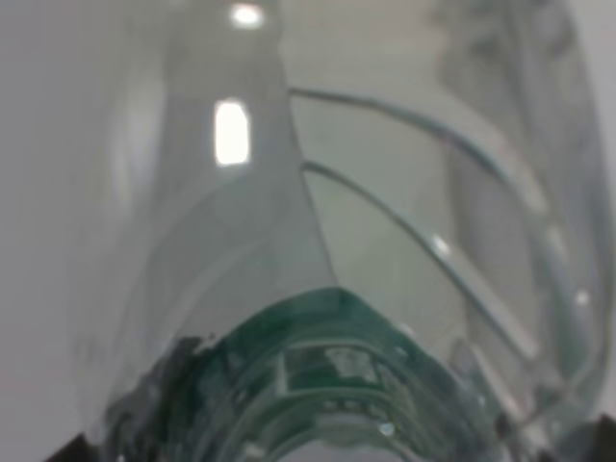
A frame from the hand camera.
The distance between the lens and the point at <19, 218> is 9.9 in.
